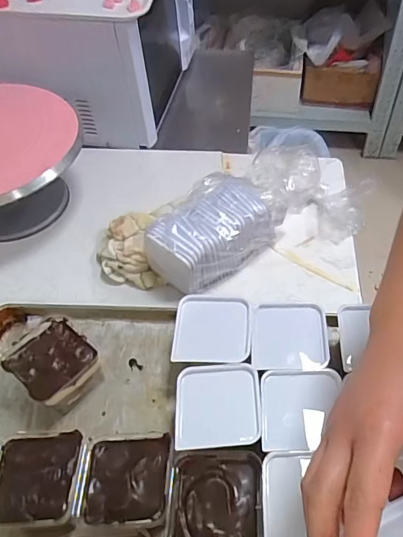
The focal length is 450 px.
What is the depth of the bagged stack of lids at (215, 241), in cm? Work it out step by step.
Opposite edges: (164, 280), (267, 192)
True span ~ 21.1 cm
Span in the image = sqrt((267 - 164)**2 + (280 - 192)**2) = 135 px
Distance from the camera = focal length * true span / span in the image = 450 * 21.1 / 135 = 70.3 cm
